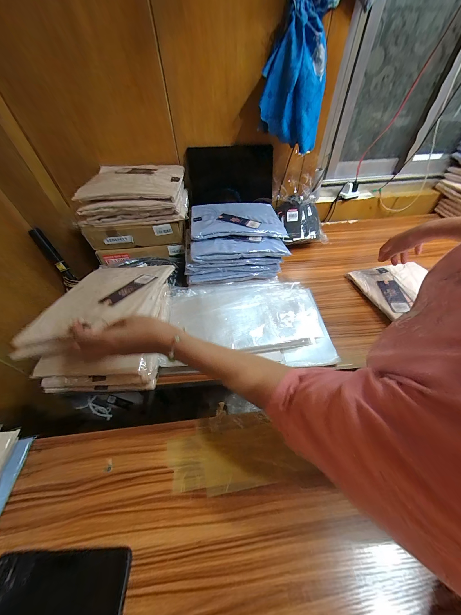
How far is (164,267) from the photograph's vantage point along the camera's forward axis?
0.517 meters

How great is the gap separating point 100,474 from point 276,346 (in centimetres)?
37.9

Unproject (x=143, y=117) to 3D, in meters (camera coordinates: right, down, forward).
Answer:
(-0.279, -0.610, 0.677)

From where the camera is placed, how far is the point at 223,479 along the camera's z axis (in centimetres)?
32.8

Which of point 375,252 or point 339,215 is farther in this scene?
point 339,215

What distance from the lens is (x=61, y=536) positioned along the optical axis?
291 millimetres

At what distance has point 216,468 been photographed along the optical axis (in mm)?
337

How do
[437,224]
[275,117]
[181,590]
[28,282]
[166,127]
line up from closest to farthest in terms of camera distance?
[181,590], [437,224], [275,117], [28,282], [166,127]

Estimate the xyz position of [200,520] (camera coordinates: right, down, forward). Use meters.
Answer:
(-0.043, 0.303, 0.300)

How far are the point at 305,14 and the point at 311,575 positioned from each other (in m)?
0.988

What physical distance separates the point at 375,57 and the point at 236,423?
1.179 metres

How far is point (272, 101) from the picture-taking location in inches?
20.28

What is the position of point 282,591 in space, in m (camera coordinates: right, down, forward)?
(0.063, 0.346, 0.258)

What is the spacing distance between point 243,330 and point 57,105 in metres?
0.770

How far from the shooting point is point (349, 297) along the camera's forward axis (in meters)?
0.585

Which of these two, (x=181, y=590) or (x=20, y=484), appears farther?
(x=20, y=484)

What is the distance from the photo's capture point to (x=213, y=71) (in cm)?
56.2

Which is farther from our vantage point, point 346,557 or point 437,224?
point 437,224

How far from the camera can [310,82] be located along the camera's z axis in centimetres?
49.0

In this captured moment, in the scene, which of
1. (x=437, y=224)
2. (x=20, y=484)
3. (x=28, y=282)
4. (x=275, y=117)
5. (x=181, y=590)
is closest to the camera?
(x=181, y=590)

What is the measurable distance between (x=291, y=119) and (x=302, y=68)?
8.5 centimetres

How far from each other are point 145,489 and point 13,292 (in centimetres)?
67.4

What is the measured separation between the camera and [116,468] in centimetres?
34.2
